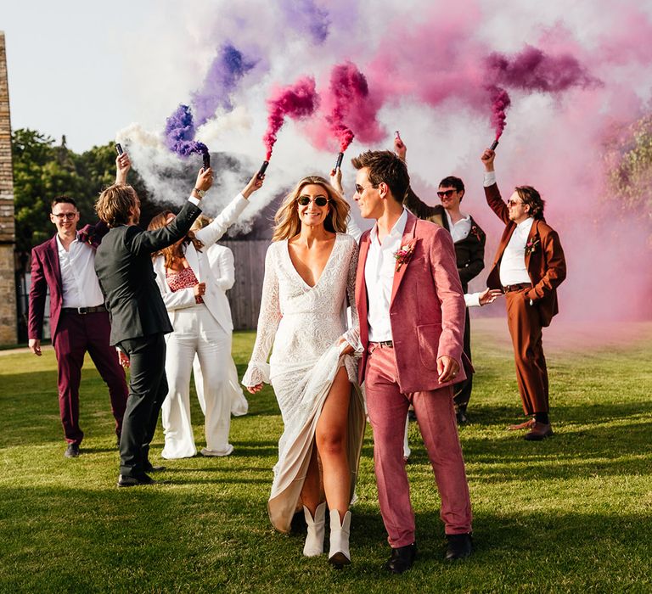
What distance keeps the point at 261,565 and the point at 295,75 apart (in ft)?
20.0

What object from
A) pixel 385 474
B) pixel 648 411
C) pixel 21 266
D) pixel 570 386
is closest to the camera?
pixel 385 474

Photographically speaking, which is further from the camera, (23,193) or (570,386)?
(23,193)

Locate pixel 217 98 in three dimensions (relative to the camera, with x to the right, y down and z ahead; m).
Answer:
(-1.21, -2.21, 9.00)

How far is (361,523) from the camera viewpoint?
205 inches

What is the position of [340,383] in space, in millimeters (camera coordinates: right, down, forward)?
(86, 505, 4691)

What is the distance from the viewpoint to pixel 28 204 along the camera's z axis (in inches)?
1599

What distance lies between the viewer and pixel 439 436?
175 inches

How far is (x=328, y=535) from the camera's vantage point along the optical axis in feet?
16.6

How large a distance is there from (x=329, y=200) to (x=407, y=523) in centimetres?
195

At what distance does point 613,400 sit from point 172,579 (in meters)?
6.81

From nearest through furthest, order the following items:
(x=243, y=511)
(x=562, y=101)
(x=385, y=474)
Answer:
1. (x=385, y=474)
2. (x=243, y=511)
3. (x=562, y=101)

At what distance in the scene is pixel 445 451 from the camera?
4445 millimetres

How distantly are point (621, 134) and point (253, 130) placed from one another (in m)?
17.7

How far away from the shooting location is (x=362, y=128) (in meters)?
10.3

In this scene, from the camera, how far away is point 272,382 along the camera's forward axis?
4992mm

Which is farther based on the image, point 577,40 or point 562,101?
point 562,101

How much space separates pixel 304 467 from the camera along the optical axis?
482 centimetres

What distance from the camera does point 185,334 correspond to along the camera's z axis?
7.54 metres

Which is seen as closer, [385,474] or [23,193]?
[385,474]

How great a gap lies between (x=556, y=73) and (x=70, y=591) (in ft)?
30.4

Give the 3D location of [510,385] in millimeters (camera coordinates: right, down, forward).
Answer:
(2580, 1240, 11289)

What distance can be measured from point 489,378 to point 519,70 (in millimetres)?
4501
